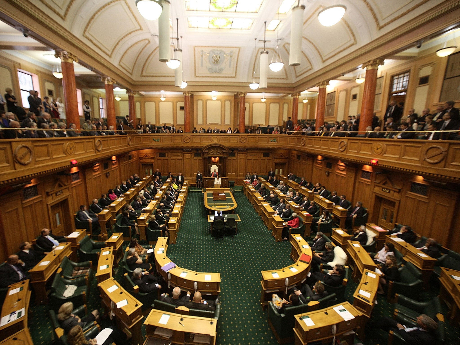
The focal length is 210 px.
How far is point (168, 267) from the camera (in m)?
5.906
